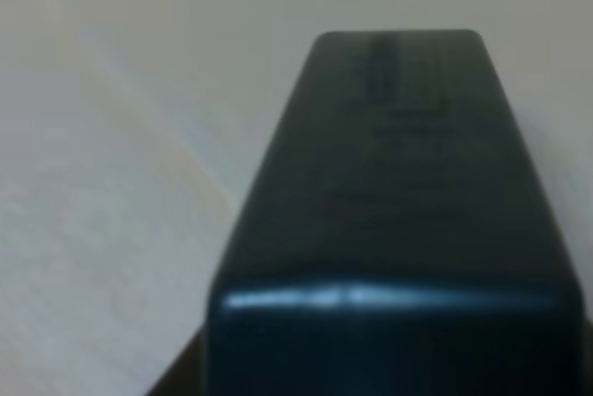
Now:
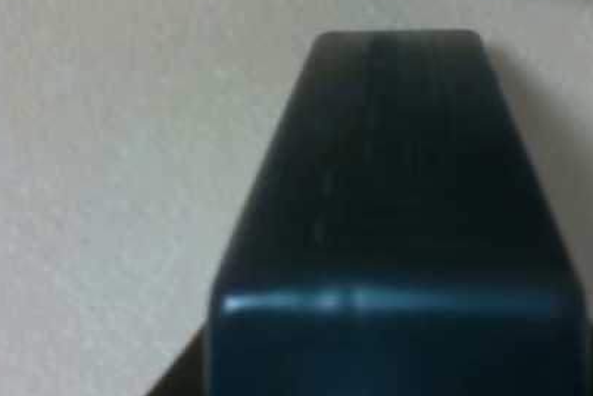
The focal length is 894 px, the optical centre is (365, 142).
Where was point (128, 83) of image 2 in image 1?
out of view
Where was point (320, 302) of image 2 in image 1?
moved
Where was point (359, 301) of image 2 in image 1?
moved
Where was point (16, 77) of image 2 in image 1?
out of view
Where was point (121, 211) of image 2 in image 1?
out of view
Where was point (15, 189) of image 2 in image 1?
out of view
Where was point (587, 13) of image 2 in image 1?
out of view
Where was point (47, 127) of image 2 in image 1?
out of view
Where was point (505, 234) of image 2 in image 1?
on the gripper
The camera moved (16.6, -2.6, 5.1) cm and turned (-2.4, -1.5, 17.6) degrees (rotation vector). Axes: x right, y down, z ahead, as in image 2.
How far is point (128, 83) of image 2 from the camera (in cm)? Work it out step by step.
Match in image 1: out of view, so can't triangulate
Depth: about 18.5 cm
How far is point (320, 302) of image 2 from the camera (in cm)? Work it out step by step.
Match in image 1: it moved, so can't triangulate
Depth: about 7.7 cm
